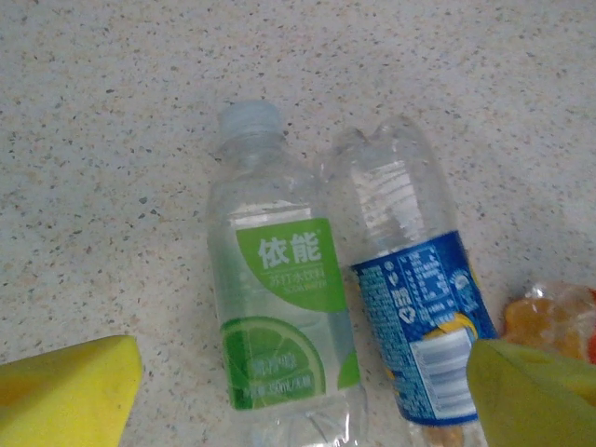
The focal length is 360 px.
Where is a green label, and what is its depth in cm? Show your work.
Pixel: (291, 256)
Edges: (255, 275), (337, 262)
Size in the image = √((337 - 255)² + (275 - 262)²) = 83 px
Real size ≈ 3.7 cm
Depth = focal length × real size / size in the image = 360 × 3.7 / 83 = 16.0 cm
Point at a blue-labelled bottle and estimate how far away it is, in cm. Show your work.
Pixel: (389, 202)
Edges: (365, 303), (471, 269)
Size in the image = √((471 - 365)² + (303 - 269)²) = 111 px
Real size ≈ 5.1 cm
Depth = focal length × real size / size in the image = 360 × 5.1 / 111 = 16.5 cm
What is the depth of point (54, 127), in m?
0.203
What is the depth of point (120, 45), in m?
0.218
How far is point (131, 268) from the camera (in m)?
0.194
